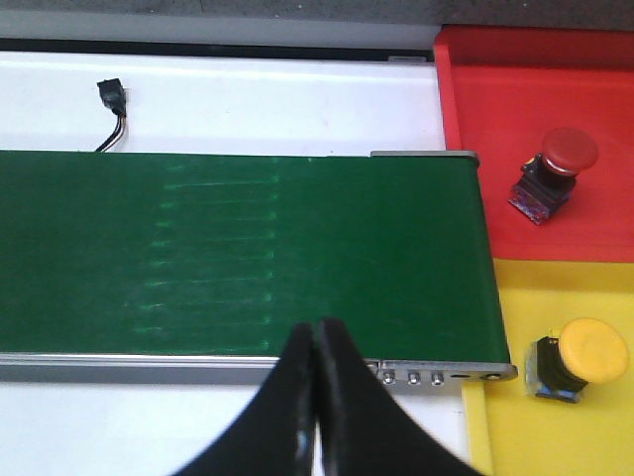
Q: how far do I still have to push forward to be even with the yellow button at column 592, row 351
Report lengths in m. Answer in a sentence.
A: The yellow button at column 592, row 351 is 0.137 meters ahead.
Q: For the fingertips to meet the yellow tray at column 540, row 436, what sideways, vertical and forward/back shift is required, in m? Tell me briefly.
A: Estimate: 0.146 meters right, 0.173 meters down and 0.159 meters forward.
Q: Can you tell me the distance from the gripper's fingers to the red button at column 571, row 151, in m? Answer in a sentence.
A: The fingertips are 0.304 meters from the red button at column 571, row 151.
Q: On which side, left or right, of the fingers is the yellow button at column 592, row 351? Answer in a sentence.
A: Pretty sure it's right.
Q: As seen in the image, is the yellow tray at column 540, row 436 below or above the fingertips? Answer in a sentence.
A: The yellow tray at column 540, row 436 appears below the fingertips in the image.
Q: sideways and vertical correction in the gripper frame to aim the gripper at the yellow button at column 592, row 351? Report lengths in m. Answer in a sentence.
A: The sideways and vertical offset from the gripper's axis to the yellow button at column 592, row 351 is 0.152 meters right and 0.092 meters down.
